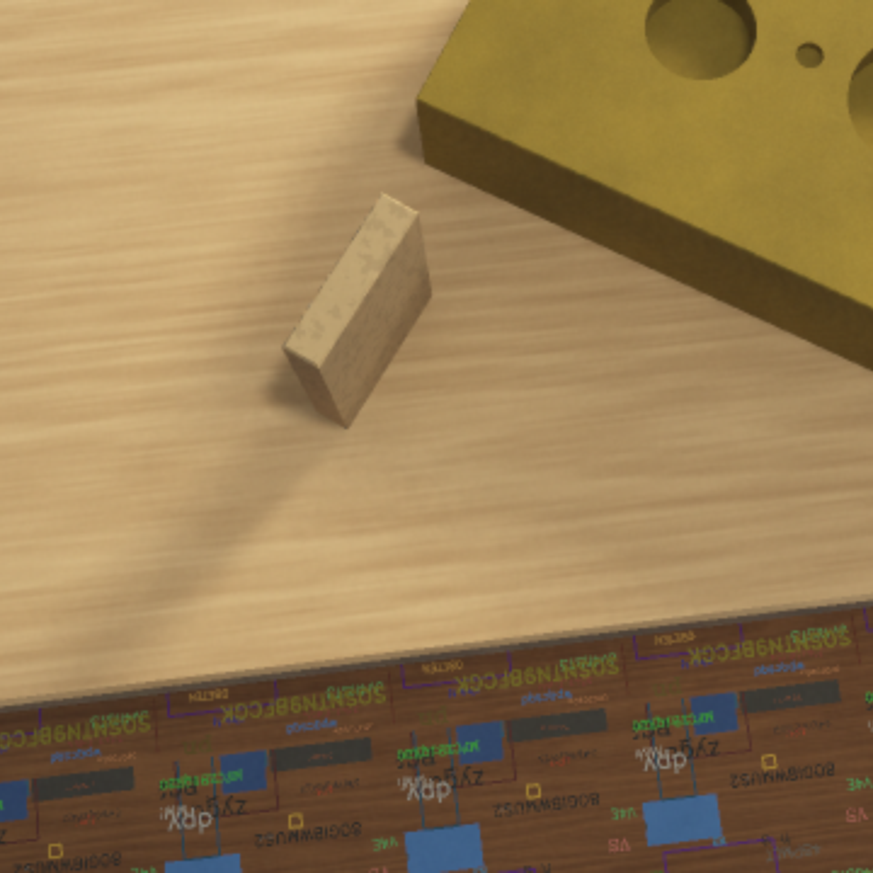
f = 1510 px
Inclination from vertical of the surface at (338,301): 89°
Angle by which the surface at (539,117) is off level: 0°
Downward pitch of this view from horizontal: 77°
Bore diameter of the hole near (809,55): 1 cm
